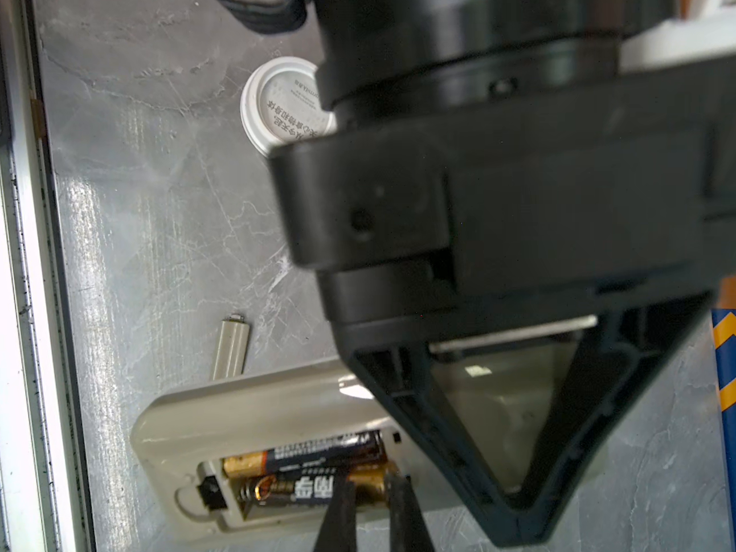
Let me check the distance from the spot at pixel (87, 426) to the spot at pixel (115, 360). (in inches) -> 2 inches
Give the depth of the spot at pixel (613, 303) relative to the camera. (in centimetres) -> 6 centimetres from the camera.
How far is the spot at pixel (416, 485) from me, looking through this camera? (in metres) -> Somewhere near 0.10 metres.
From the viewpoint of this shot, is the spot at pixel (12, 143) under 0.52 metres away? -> yep
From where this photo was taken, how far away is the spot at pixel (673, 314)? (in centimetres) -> Close to 6 centimetres.
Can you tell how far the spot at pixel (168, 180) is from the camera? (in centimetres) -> I'd estimate 32 centimetres.
